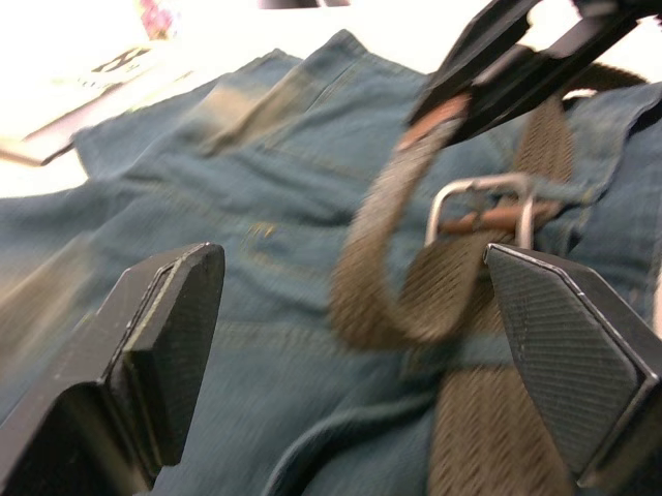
> which is deeper point [87, 237] or point [625, 456]
point [87, 237]
> In this photo, does point [221, 124] lie less than 0.58m from the point the shot was taken from?
Yes
> How far from the camera would you say point [645, 302] is (meters)?
0.178
> From where the camera sits, does point [251, 200] lie nearer than point [117, 32]?
Yes
> So how far away from us is point [298, 340] in this picture (meters)?
0.196
